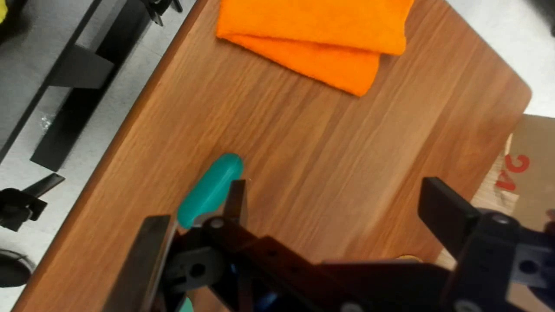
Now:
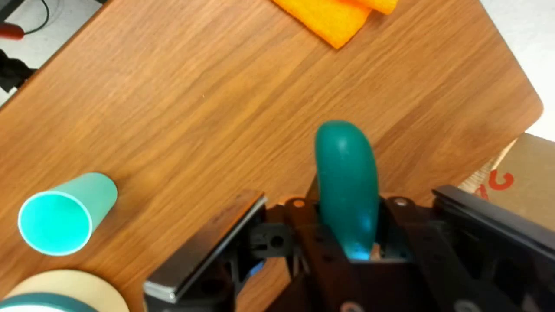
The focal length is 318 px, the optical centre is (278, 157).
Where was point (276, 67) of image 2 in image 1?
[310, 130]
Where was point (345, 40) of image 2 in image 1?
[367, 88]
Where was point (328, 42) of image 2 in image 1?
[352, 93]
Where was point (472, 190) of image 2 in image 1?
[495, 178]
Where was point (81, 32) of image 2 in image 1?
[111, 159]
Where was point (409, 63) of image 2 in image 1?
[421, 87]
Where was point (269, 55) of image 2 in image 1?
[301, 121]
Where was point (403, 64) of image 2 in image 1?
[417, 91]
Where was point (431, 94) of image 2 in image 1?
[444, 108]
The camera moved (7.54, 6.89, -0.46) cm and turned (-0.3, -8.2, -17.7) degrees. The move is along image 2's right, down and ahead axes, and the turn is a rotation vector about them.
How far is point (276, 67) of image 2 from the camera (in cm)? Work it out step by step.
Match in image 1: (310, 130)
Lens distortion: small
Corrected for the turn = (310, 130) rotated by (0.3, 8.2, 17.7) degrees = (363, 146)
Disparity in x = 363 - 276 = 87 px
Pixels from centre = 363 - 278 = 85 px
Depth = (focal length × move right - pixels from centre × move ahead) / disparity = (318 × 7.54 - 85 × (-0.46)) / 87 = (2397.72 - (-39.1)) / 87 = 2436.82 / 87 = 28.0 cm
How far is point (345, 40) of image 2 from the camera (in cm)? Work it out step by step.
Match in image 1: (367, 88)
Lens distortion: small
Corrected for the turn = (367, 88) rotated by (0.3, 8.2, 17.7) degrees = (436, 122)
Disparity in x = 436 - 345 = 91 px
Pixels from centre = 436 - 278 = 158 px
Depth = (focal length × move right - pixels from centre × move ahead) / disparity = (318 × 7.54 - 158 × (-0.46)) / 91 = (2397.72 - (-72.68)) / 91 = 2470.4 / 91 = 27.1 cm
